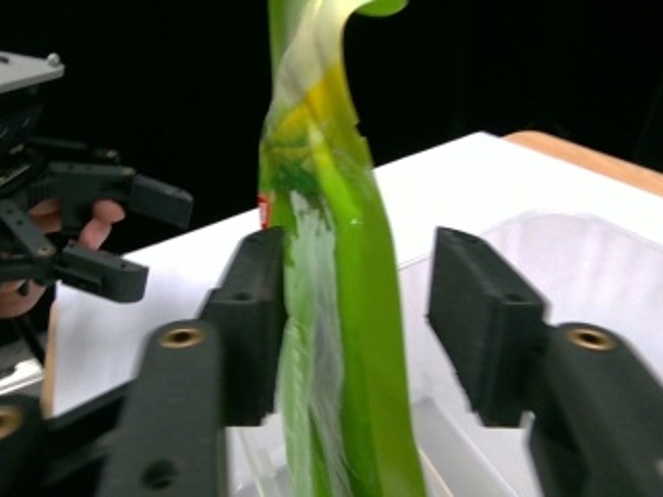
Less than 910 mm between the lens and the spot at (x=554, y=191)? yes
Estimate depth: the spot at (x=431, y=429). 243 mm
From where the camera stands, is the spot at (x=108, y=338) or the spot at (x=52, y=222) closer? the spot at (x=52, y=222)
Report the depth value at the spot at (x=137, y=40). 778 mm
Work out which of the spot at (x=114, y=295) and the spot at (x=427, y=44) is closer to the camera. the spot at (x=114, y=295)
